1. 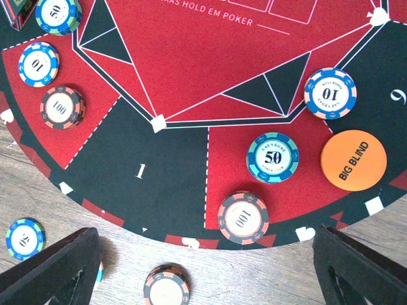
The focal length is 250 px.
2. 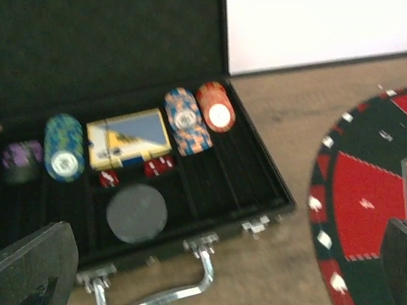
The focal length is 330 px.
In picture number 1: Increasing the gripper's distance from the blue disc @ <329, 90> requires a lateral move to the left.
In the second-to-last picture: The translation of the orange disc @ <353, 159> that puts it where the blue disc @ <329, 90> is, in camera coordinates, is 0.02 metres left, 0.06 metres up and 0.00 metres forward.
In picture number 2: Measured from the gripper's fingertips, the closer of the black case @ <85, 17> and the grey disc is the grey disc.
